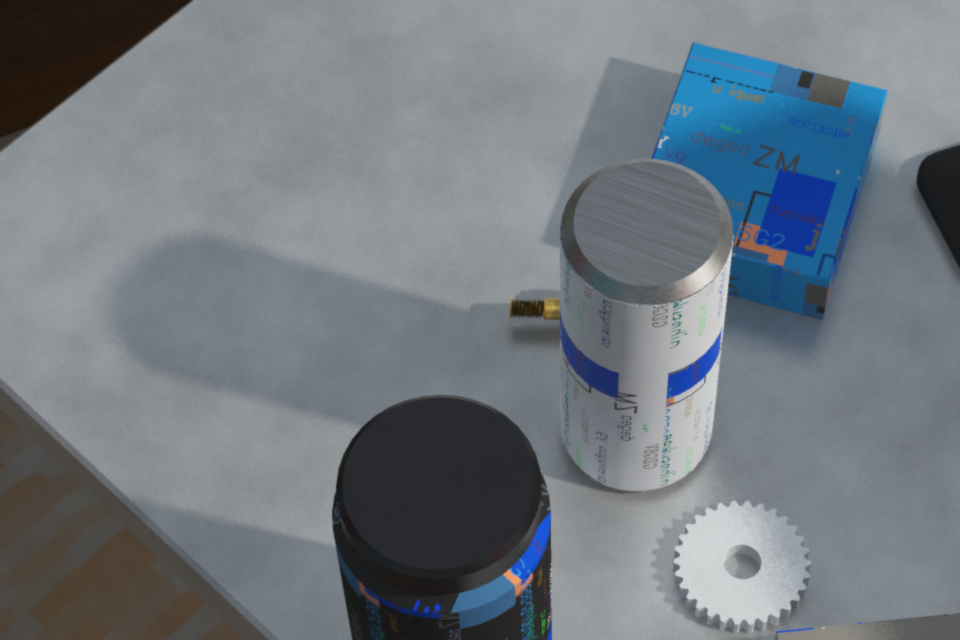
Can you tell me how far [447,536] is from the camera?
2.383ft

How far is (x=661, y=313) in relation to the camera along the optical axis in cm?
77.5

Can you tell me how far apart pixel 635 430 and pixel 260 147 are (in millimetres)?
207

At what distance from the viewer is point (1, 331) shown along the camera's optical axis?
92.3cm

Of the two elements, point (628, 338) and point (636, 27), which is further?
point (636, 27)

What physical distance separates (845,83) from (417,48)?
166 mm

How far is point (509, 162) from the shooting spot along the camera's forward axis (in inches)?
37.56

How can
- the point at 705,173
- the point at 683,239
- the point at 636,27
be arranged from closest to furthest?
the point at 683,239 < the point at 705,173 < the point at 636,27

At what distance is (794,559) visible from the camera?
2.824 ft

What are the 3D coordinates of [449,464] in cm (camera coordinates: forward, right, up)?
(73.8, -0.9, -4.2)

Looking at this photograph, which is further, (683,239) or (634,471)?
(634,471)

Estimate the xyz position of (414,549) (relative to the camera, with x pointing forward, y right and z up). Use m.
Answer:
(0.725, -0.019, -0.065)

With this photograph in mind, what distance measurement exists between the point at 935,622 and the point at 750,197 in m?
0.172

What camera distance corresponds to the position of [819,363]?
0.907 m

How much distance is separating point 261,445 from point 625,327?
0.171 meters

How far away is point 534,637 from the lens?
787 mm

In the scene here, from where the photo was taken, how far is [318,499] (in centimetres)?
88.5
